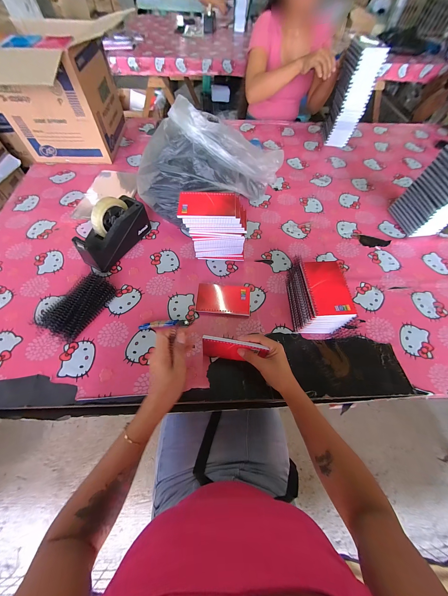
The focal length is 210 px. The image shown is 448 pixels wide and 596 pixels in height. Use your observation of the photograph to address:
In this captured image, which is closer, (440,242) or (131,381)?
(131,381)

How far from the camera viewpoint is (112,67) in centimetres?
160.2

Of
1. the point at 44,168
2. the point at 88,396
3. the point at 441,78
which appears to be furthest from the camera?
the point at 441,78

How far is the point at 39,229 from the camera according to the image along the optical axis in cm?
66.5

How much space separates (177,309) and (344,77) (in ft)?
3.50

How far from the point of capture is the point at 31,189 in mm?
762

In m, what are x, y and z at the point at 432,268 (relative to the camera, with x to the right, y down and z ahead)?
(0.629, -0.088, 0.651)

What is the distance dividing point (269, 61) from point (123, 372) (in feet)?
4.63

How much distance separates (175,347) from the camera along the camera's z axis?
0.36 metres

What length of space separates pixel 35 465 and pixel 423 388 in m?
1.72

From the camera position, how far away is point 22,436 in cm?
117.4

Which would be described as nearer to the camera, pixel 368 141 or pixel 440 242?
pixel 440 242

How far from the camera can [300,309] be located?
1.600 feet

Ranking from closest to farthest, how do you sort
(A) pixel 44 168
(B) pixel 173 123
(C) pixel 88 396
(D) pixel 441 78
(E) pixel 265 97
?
1. (C) pixel 88 396
2. (B) pixel 173 123
3. (A) pixel 44 168
4. (E) pixel 265 97
5. (D) pixel 441 78

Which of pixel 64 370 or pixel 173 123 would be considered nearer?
pixel 64 370

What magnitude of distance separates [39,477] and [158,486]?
1.08 meters

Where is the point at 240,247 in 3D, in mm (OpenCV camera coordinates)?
(47, -138, 590)

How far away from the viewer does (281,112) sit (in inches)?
44.48

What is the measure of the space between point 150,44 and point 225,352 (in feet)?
8.36

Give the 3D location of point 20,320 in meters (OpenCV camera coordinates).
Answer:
(-0.493, 0.057, 0.513)

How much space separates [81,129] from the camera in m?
0.75

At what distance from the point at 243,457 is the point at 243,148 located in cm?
79.2

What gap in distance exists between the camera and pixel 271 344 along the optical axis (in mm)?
414
